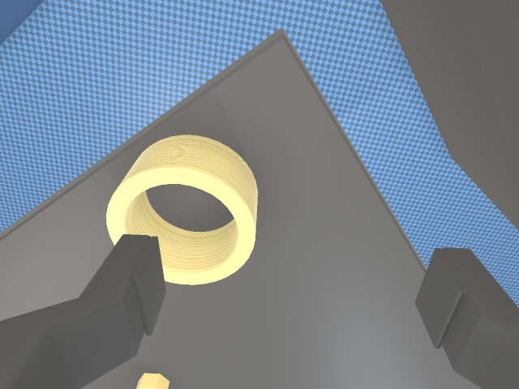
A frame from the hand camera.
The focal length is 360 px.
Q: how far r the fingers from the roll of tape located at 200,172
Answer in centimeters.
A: Approx. 11.7 cm
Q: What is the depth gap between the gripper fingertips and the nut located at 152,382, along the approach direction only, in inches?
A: Approx. 5.8 in
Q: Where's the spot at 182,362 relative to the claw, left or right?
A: Left
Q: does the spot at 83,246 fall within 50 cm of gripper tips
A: Yes
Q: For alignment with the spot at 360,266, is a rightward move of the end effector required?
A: Yes
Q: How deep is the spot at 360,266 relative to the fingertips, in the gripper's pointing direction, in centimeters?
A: Approx. 15.4 cm
